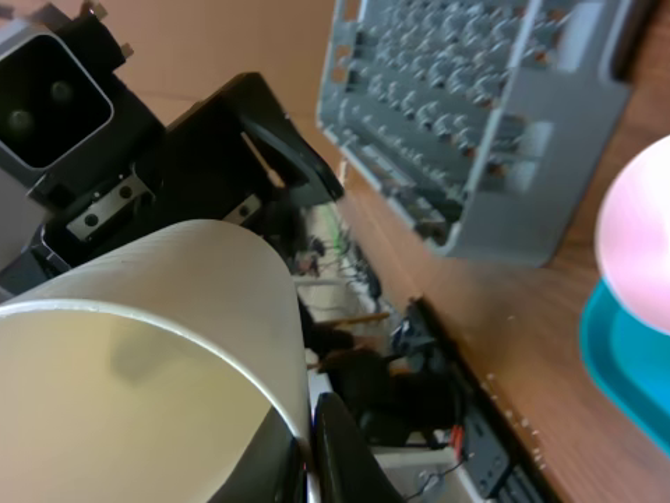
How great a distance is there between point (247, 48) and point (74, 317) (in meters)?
0.86

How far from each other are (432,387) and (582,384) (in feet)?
0.49

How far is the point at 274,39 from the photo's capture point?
858mm

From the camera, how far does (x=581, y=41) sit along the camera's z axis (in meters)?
0.33

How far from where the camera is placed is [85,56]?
0.16 metres

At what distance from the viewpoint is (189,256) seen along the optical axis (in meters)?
0.09

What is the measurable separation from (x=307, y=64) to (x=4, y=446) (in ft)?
2.94

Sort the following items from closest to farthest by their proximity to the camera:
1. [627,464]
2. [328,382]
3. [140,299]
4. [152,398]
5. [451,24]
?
1. [140,299]
2. [152,398]
3. [627,464]
4. [328,382]
5. [451,24]

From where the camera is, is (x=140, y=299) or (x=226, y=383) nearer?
(x=140, y=299)

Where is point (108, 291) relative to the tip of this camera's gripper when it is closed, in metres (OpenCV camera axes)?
(-0.028, -0.028, -0.029)

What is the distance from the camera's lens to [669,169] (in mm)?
289

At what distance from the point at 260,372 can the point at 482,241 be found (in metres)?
0.36

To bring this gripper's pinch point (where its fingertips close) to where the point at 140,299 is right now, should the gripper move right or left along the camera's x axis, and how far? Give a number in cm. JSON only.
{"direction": "left", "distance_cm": 2.3}

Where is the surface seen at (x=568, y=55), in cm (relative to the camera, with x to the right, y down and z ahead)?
(17.0, -14.3, 33.7)

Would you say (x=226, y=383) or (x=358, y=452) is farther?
(x=226, y=383)

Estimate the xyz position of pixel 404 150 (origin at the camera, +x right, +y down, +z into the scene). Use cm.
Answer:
(9.1, -13.4, 60.5)

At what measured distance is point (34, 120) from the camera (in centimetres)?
16.2

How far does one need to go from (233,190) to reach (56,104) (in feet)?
0.26

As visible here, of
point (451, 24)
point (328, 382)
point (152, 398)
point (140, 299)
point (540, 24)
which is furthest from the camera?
point (451, 24)

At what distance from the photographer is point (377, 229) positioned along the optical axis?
30.27 inches

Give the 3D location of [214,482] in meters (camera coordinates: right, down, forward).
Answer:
(-0.032, 0.061, 0.117)

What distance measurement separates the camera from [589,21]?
32.7cm

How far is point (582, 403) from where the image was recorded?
38.3 centimetres

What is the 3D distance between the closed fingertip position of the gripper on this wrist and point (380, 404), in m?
0.36

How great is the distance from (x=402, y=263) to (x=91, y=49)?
22.12 inches

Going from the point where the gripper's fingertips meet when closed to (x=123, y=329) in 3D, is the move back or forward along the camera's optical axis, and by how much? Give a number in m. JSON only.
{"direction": "forward", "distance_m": 0.021}

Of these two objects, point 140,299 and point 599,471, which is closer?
point 140,299
